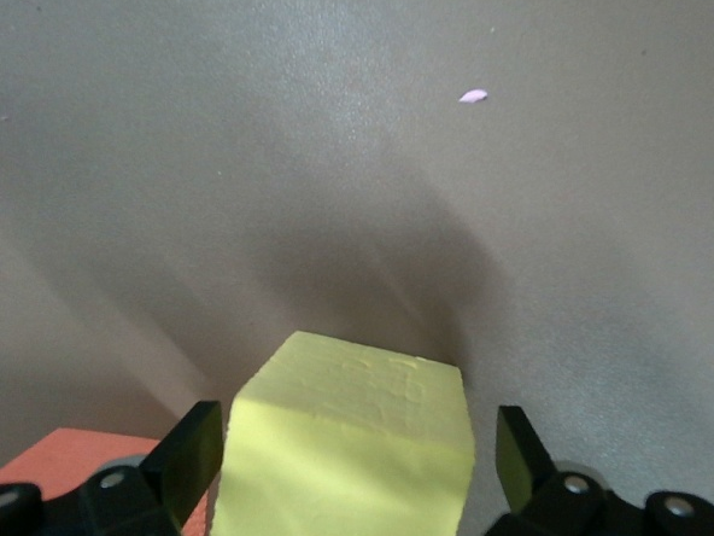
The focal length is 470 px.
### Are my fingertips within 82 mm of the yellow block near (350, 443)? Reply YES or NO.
YES

